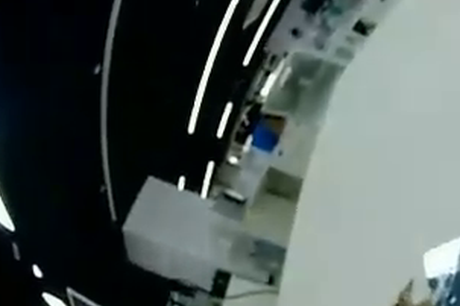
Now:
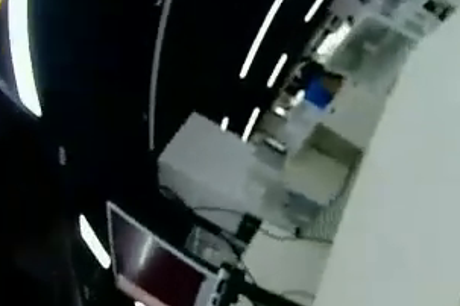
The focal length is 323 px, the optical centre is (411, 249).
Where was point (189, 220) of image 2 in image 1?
[165, 287]
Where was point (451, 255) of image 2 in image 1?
[359, 293]
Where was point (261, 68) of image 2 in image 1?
[209, 120]
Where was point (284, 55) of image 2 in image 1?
[229, 103]
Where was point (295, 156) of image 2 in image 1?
[253, 204]
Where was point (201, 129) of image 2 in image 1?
[159, 192]
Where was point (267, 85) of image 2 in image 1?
[217, 136]
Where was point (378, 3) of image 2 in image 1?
[311, 35]
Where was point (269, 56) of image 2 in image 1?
[214, 107]
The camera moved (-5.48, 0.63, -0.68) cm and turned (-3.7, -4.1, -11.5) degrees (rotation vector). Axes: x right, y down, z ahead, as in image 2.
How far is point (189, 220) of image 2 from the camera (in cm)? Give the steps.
Match in image 1: (165, 287)
Lens distortion: too large to triangulate
Depth ≈ 405.0 cm
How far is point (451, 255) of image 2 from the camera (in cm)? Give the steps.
Match in image 1: (359, 293)
Lens distortion: small
With the camera's turn undone = (359, 293) rotated by (3.7, 4.1, 11.5) degrees = (377, 263)
Parallax in x = 377 − 451 = -74 px
Pixels from centre = 377 − 411 = -34 px
Depth = (focal length × move right − pixels from centre × move ahead) / parallax = (323 × (-5.48) − (-34) × (-0.68)) / (-74) = (-1770.04 − 23.12) / (-74) = -1793.16 / (-74) = 24.2 cm
